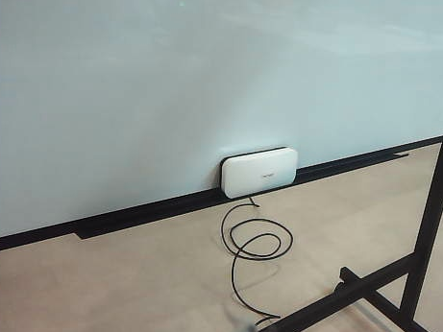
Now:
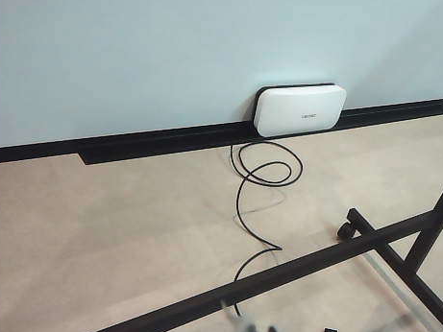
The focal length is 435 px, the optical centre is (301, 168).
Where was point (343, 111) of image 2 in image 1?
[299, 169]
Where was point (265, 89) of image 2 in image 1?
[227, 159]
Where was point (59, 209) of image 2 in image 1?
[62, 313]
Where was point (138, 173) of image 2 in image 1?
[136, 267]
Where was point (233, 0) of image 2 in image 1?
[188, 93]
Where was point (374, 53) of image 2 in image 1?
[315, 117]
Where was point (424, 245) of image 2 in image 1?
[413, 288]
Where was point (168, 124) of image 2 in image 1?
[148, 198]
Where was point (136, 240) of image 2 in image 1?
[139, 331]
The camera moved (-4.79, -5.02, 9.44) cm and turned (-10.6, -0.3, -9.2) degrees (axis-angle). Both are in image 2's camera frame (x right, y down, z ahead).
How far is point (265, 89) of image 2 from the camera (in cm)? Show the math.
In image 1: (227, 159)
Lens distortion: small
Without the rotation = (227, 159) rotated by (10.6, 0.3, 9.2) degrees = (237, 66)
Shift in x = 237 − 265 = -28 px
Pixels from centre = 237 − 301 = -64 px
Depth = (focal length × move right − pixels from centre × move ahead) ÷ shift = (435 × (-4.79) − (-64) × 9.44) ÷ (-28) = (-2083.65 − (-604.16)) ÷ (-28) = -1479.49 ÷ (-28) = 52.8 cm
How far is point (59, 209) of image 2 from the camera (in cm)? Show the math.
In image 1: (62, 313)
Lens distortion: small
Without the rotation = (62, 313) rotated by (10.6, 0.3, 9.2) degrees = (60, 190)
Shift in y = 190 − 209 = -19 px
Pixels from centre = 190 − 168 = 22 px
Depth = (focal length × move down − pixels from centre × move ahead) ÷ shift = (435 × (-5.02) − 22 × 9.44) ÷ (-19) = (-2183.7 − 207.68) ÷ (-19) = -2391.38 ÷ (-19) = 125.9 cm
